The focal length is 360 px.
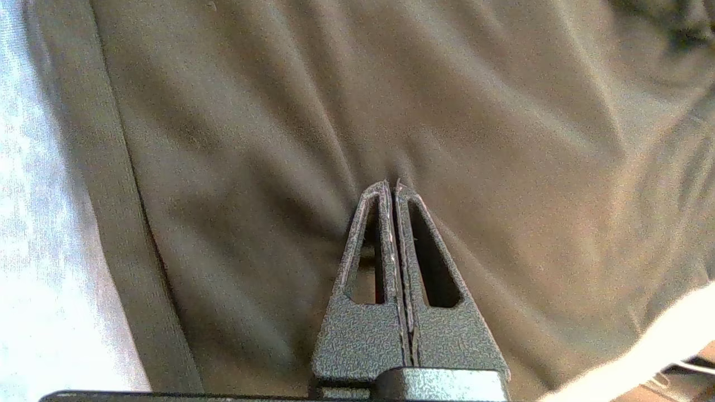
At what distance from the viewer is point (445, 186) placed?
0.156m

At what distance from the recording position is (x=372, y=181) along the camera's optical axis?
14.1 centimetres

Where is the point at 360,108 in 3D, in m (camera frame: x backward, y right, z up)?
(-0.141, 0.001, 0.037)

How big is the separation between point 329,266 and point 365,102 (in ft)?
0.211

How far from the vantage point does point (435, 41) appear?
0.145m

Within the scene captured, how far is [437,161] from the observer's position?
154mm

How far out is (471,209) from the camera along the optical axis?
16.0 centimetres

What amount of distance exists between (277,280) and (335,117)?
0.062 m

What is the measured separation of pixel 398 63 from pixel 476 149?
0.049m

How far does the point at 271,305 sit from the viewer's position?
121 millimetres

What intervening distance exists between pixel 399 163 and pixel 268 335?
0.081 metres

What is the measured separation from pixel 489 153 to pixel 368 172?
5.6cm

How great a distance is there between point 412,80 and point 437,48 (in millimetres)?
16

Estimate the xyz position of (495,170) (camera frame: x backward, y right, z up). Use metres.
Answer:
(-0.160, 0.061, 0.015)

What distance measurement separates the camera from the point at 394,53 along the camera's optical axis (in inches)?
5.63

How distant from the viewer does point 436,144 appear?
6.07 inches

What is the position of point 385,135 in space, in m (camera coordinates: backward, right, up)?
(-0.146, 0.011, 0.028)

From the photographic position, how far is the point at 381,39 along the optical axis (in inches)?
5.51
